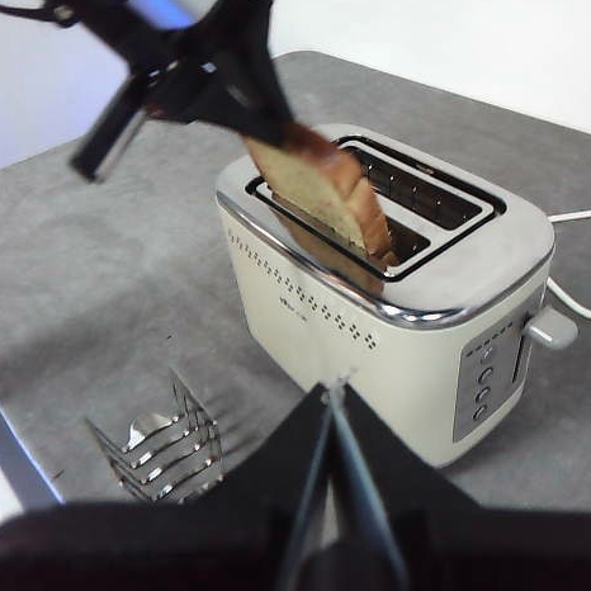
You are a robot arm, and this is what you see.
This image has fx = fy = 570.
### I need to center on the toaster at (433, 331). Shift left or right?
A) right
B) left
A

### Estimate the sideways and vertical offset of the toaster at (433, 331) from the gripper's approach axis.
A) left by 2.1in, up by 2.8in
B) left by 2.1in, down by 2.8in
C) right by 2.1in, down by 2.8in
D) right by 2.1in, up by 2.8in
C

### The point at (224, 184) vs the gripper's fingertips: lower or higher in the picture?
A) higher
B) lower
A

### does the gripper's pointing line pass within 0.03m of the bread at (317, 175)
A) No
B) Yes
B

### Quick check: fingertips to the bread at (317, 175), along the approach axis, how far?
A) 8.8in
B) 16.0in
A

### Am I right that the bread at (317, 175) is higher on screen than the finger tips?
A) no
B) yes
B

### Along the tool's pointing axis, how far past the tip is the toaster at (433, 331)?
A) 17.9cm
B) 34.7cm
A

